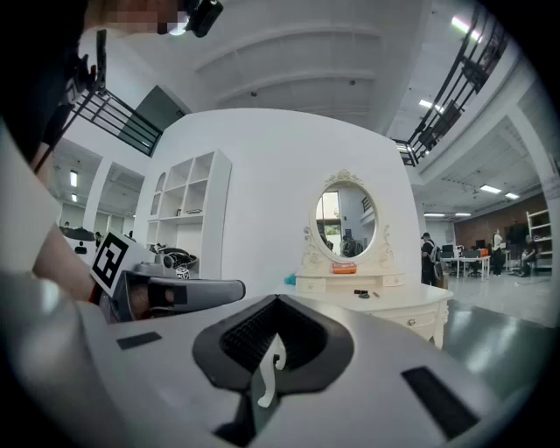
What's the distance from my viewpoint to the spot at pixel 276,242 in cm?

102.1

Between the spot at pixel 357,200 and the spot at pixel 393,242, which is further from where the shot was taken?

spot at pixel 357,200

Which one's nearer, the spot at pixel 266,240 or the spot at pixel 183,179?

spot at pixel 266,240

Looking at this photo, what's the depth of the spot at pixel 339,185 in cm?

96.4

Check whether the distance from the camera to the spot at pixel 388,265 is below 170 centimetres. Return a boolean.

True

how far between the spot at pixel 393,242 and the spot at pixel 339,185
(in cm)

59.5

